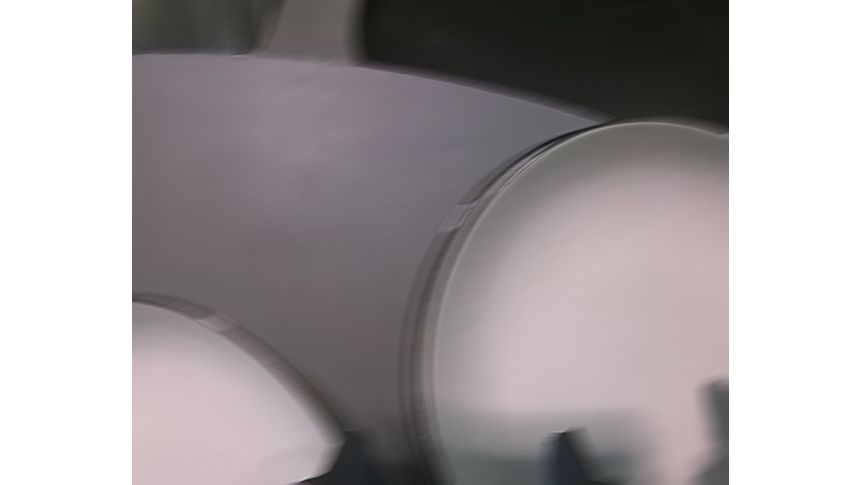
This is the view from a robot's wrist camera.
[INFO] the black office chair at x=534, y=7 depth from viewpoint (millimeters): 423
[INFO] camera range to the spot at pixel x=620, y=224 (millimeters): 142
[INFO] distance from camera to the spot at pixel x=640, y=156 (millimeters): 133
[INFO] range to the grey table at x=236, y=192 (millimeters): 164
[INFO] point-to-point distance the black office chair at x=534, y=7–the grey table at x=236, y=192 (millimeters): 390
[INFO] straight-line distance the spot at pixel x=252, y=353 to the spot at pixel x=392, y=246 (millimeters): 63
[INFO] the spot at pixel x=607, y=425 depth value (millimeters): 135
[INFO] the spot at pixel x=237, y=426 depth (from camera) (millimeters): 145
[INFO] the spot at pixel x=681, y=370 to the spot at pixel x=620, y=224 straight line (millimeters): 58
